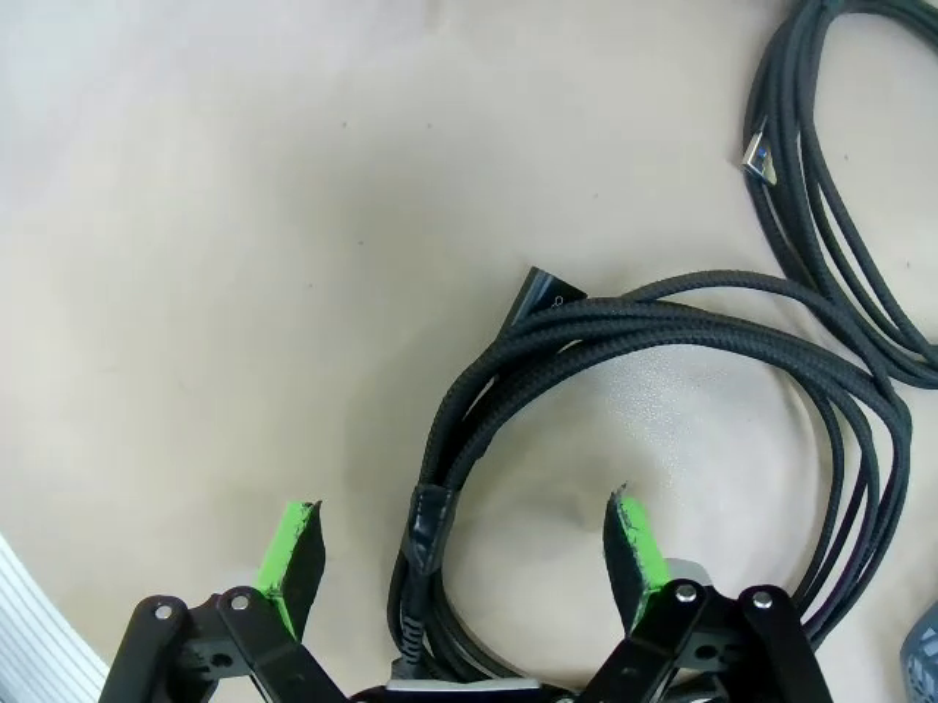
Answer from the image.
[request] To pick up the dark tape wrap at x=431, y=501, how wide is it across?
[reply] About 0.5 inches
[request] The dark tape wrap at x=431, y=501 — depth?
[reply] About 5.6 inches
